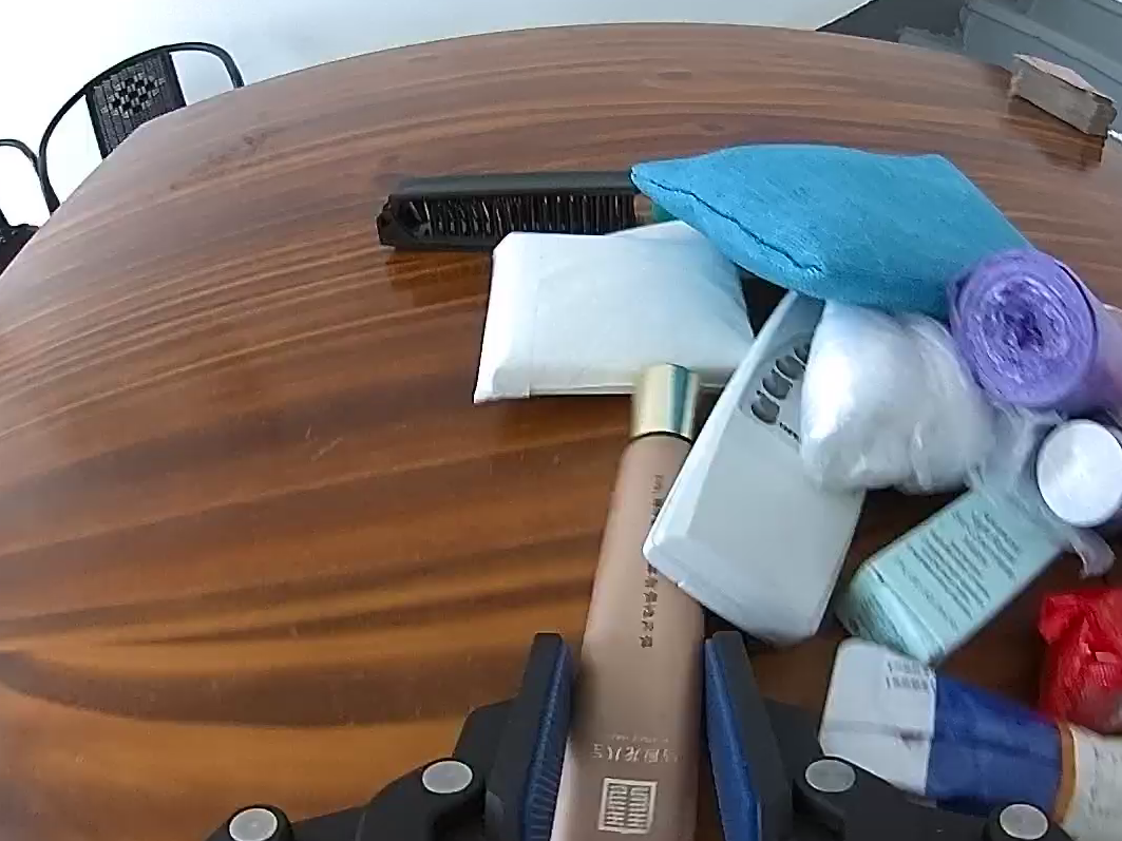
<question>Reading the objects left to right like words in a sentence, does the teal pouch come before or after the black comb-like bar?
(1) after
(2) before</question>
<answer>(1) after</answer>
<question>Is `depth(the black comb-like bar) - depth(the beige cosmetic tube)` negative or positive?
(1) positive
(2) negative</question>
<answer>(1) positive</answer>
<question>With the gripper at the image centre, which of its sides is less likely to bump the teal pouch, left or right?
(1) left
(2) right</question>
<answer>(1) left</answer>
<question>When rendering a z-buffer whose values increase with distance from the camera, which has the smaller value, the white remote control or the black comb-like bar?
(1) the white remote control
(2) the black comb-like bar</question>
<answer>(1) the white remote control</answer>
<question>If y increases upward from the bottom of the image, is the y of the black comb-like bar minus the y of the beige cosmetic tube negative or positive?
(1) negative
(2) positive</question>
<answer>(2) positive</answer>
<question>In photo terms, if a rope tied to the white remote control is pulled leftwards, does the white remote control move toward the centre or away from the centre?
(1) toward the centre
(2) away from the centre</question>
<answer>(1) toward the centre</answer>
